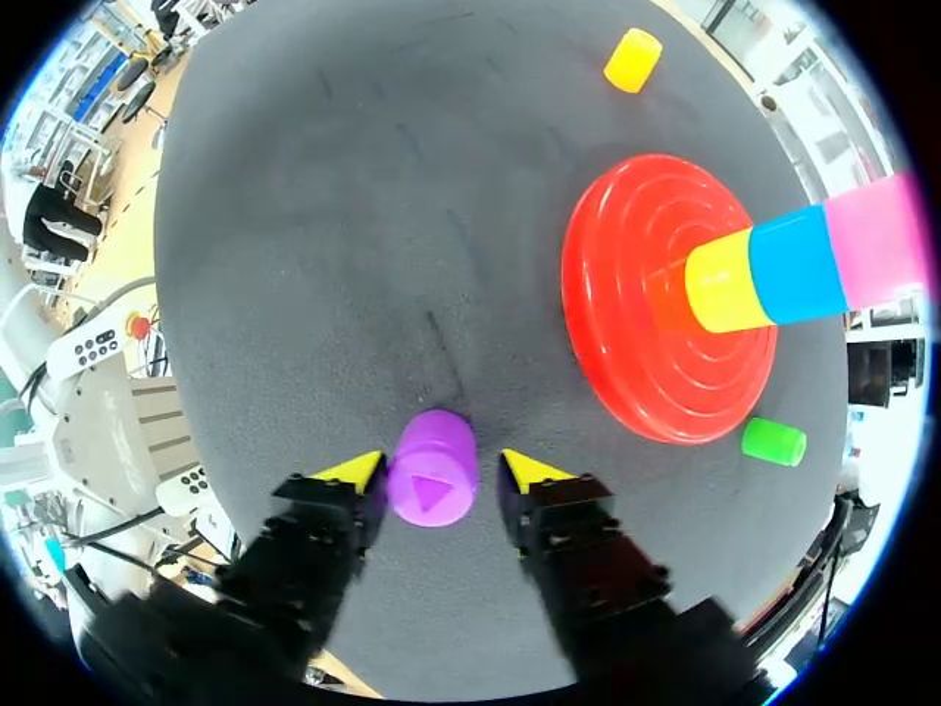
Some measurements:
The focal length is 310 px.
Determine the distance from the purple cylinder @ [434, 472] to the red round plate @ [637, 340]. Estimated: 10.5 centimetres.
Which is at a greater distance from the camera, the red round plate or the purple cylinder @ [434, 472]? Looks like the red round plate.
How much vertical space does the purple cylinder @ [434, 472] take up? It stands 5.9 centimetres high.
